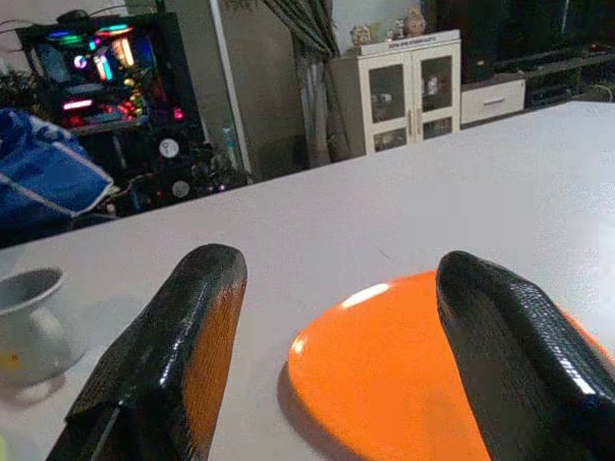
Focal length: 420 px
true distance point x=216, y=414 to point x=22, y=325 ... 31.3 centimetres.
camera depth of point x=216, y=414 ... 8.1 centimetres.
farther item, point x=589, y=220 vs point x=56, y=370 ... Point x=589, y=220.
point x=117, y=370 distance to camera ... 6.1 centimetres.
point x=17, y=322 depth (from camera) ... 31.6 centimetres.
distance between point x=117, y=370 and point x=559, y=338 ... 6.7 centimetres.
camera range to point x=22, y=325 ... 31.9 centimetres.
